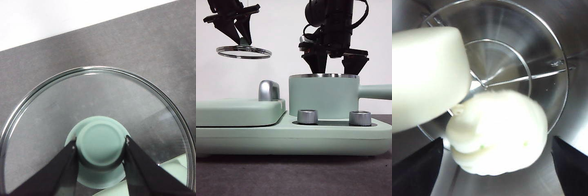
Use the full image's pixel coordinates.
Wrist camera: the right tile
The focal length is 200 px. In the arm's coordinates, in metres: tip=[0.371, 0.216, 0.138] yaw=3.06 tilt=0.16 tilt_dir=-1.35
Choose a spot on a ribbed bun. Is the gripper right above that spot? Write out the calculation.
Ribbed bun: pixel (498, 131)
Where the gripper would land: (499, 143)
Gap right in the picture ~ 0.000 m
Gap up in the picture ~ 0.011 m
Picture right, in the arm's axes = (cos(yaw), sin(yaw)) = (cos(3.06), sin(3.06)) = (-0.997, 0.082)
Picture up, in the arm's axes = (-sin(yaw), cos(yaw)) = (-0.082, -0.997)
Move = gap right * picture right + gap up * picture up = 0.000 * (-0.997, 0.082) + 0.011 * (-0.082, -0.997) = (-0.001, -0.011) m
New position = tip + move = (0.371, 0.216) + (-0.001, -0.011) = (0.370, 0.205) m
Length of the move = sqrt((-0.001)**2 + (-0.011)**2) = 0.011 m
Lined up (within 0.02 m)? 0.011 < 0.02, so yes
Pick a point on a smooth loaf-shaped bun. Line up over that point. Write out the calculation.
Smooth loaf-shaped bun: pixel (403, 86)
Where the gripper would land: (499, 143)
Gap right in the picture ~ -0.040 m
Gap up in the picture ~ 0.040 m
Picture right, in the arm's axes = (cos(yaw), sin(yaw)) = (cos(3.06), sin(3.06)) = (-0.997, 0.082)
Picture up, in the arm's axes = (-sin(yaw), cos(yaw)) = (-0.082, -0.997)
Move = gap right * picture right + gap up * picture up = -0.040 * (-0.997, 0.082) + 0.040 * (-0.082, -0.997) = (0.037, -0.043) m
New position = tip + move = (0.371, 0.216) + (0.037, -0.043) = (0.408, 0.173) m
Length of the move = sqrt(0.037**2 + (-0.043)**2) = 0.057 m
Already lined up (within 0.02 m)? 0.057 >= 0.02, so no
